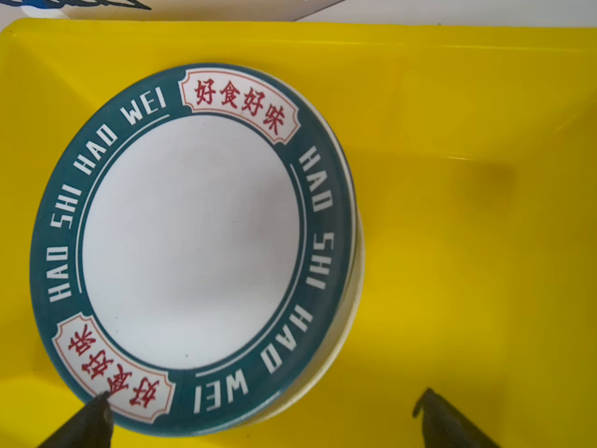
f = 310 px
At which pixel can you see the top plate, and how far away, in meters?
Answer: <196, 243>, 0.174 meters
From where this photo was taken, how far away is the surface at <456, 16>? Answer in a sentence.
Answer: The surface at <456, 16> sits 0.270 meters from the camera.
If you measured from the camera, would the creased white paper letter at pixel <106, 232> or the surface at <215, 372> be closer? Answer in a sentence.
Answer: I can't see the creased white paper letter here.
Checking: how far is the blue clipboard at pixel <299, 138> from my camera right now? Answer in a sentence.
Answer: There isn't a blue clipboard in this view.
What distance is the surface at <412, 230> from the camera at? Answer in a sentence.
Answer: The depth of the surface at <412, 230> is 0.227 meters.
